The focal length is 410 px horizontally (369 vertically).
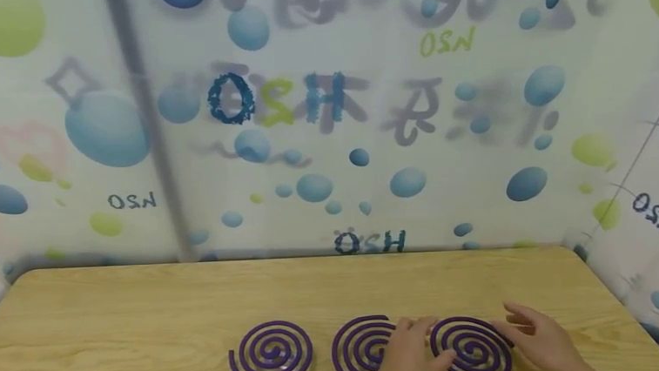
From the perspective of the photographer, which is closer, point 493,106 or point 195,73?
point 195,73

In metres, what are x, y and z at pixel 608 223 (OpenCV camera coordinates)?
(0.440, 0.068, 0.713)

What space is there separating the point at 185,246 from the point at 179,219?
7.1 centimetres

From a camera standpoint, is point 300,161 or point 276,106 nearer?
point 276,106

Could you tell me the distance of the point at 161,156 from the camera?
1.983 ft

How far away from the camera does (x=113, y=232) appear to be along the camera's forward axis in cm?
68.7

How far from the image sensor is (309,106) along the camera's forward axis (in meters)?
0.602

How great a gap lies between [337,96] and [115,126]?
0.321 meters

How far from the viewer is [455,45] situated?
57.6 cm

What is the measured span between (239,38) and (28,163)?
1.297 ft

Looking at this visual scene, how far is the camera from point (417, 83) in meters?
0.595

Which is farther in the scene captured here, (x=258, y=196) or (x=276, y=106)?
(x=258, y=196)

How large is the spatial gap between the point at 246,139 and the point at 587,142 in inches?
19.92

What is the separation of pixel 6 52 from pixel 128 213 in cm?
30.8

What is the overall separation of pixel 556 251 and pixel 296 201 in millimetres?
461

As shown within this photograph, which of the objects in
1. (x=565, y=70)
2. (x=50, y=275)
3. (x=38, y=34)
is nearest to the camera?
(x=38, y=34)

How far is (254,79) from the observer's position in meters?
0.580

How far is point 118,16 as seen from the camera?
48.3cm

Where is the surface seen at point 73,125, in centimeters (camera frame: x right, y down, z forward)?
(-36.6, -9.6, 55.7)

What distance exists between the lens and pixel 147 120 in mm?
564

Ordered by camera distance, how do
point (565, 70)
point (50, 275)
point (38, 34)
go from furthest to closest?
point (50, 275) > point (565, 70) > point (38, 34)

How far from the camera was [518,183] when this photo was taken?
69.4 cm

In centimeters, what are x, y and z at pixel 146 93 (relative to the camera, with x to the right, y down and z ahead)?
(-25.2, -14.0, 54.4)
